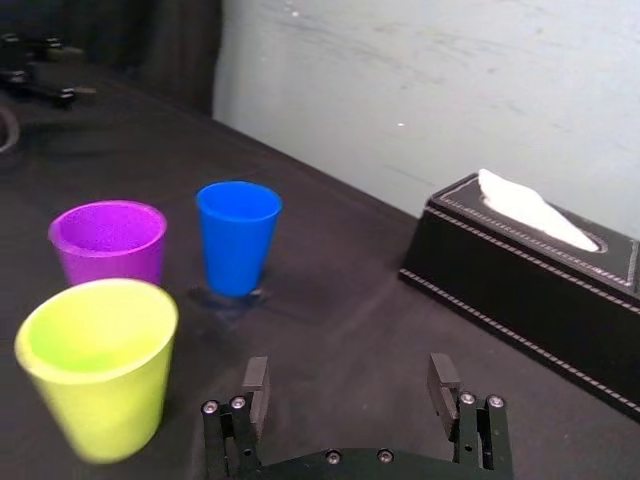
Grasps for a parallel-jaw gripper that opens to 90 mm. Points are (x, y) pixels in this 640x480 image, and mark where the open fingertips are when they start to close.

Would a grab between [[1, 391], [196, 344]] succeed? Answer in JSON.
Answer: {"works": true}

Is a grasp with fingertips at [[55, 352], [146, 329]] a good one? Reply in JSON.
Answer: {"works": false, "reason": "too_narrow"}

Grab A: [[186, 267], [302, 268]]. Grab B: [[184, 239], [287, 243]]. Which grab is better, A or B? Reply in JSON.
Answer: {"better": "B", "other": "slips"}

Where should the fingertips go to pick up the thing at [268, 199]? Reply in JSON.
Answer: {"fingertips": [[183, 224], [287, 235]]}

